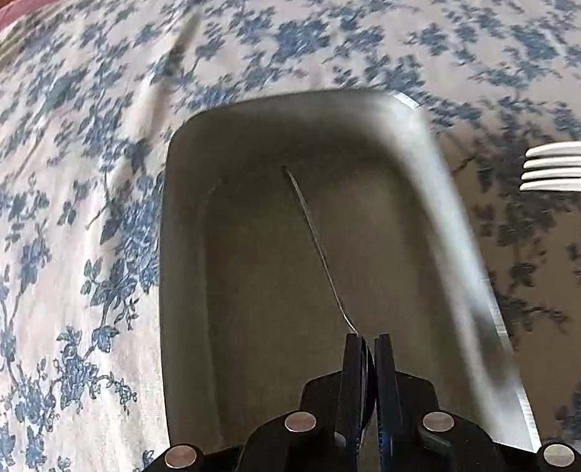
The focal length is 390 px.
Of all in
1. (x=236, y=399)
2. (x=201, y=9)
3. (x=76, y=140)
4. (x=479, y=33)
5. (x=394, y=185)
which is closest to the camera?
(x=236, y=399)

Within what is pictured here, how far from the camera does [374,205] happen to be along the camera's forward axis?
0.687 feet

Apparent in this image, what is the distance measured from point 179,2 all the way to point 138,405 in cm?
39.0

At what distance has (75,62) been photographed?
327mm

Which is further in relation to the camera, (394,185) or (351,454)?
(394,185)

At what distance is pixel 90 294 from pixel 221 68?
0.192 metres

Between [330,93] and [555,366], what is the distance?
18.2cm

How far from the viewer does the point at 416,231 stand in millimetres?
200

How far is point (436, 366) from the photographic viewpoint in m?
0.164

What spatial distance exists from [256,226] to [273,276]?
3.0 centimetres

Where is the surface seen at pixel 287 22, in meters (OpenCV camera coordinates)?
(-0.011, -0.193, 0.314)

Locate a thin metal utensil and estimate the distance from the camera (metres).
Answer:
[319,250], 0.199 metres

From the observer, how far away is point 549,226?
19.4 cm

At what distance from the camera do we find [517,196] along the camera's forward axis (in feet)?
0.675

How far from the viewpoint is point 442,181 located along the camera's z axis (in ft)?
0.509

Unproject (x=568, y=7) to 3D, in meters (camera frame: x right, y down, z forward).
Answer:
(0.343, -0.314, 0.343)

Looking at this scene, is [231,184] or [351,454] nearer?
[351,454]

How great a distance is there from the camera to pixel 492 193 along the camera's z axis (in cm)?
20.8
